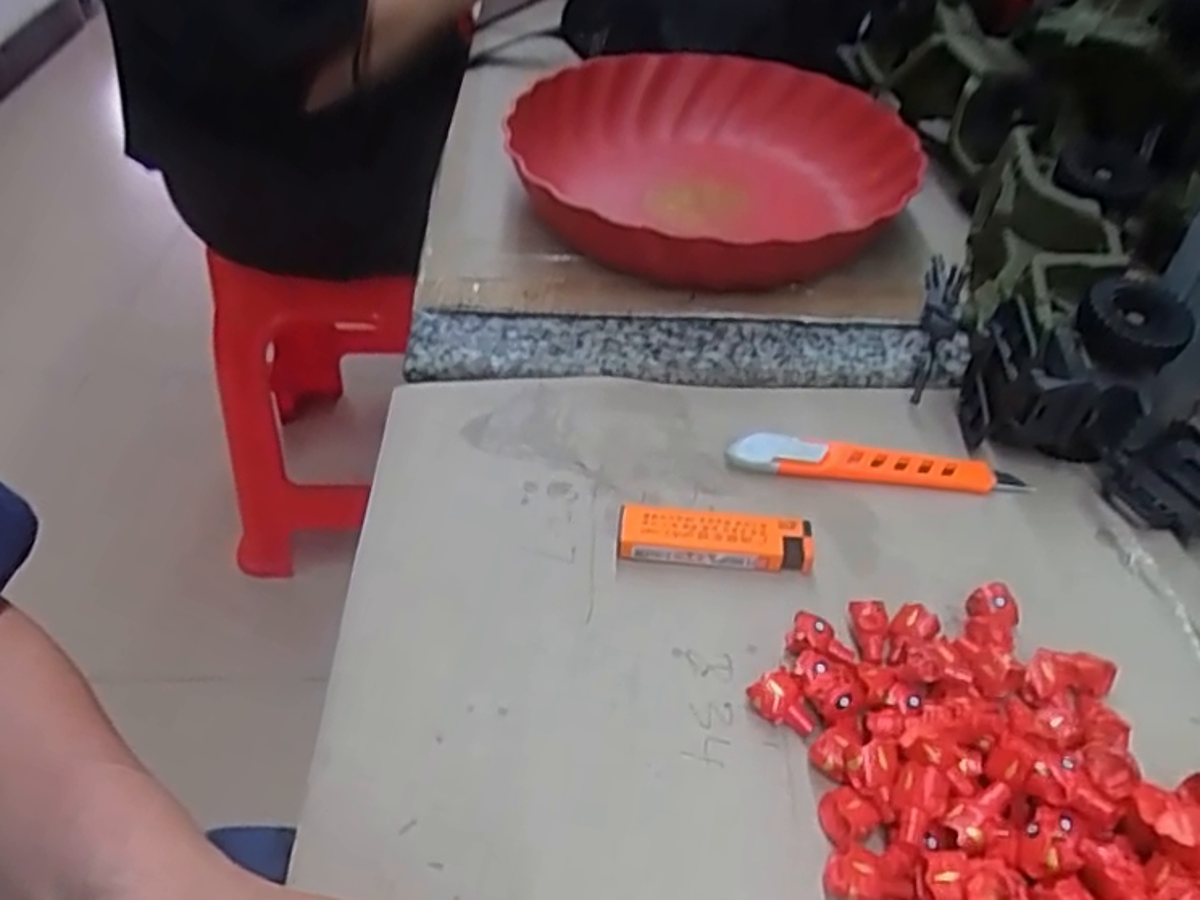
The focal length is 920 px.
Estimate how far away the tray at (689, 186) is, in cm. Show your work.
Opposite edges: (512, 162), (926, 162)
Real size parallel to the image plane ≈ 25.4 cm
Size in pixels = 926 − 512 = 414 px
Depth = focal length × real size ÷ size in pixels = 920 × 25.4 ÷ 414 = 56.4 cm
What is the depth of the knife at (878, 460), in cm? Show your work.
Opposite edges: (727, 448), (1027, 485)
Real size parallel to the image plane ≈ 14.0 cm
Size in pixels = √((1027 − 727)² + (485 − 448)²) = 302 px
Depth = focal length × real size ÷ size in pixels = 920 × 14.0 ÷ 302 = 42.6 cm
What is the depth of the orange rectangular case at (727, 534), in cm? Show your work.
Opposite edges: (617, 530), (814, 546)
Real size parallel to the image plane ≈ 8.3 cm
Size in pixels = √((814 − 617)² + (546 − 530)²) = 198 px
Depth = focal length × real size ÷ size in pixels = 920 × 8.3 ÷ 198 = 38.6 cm
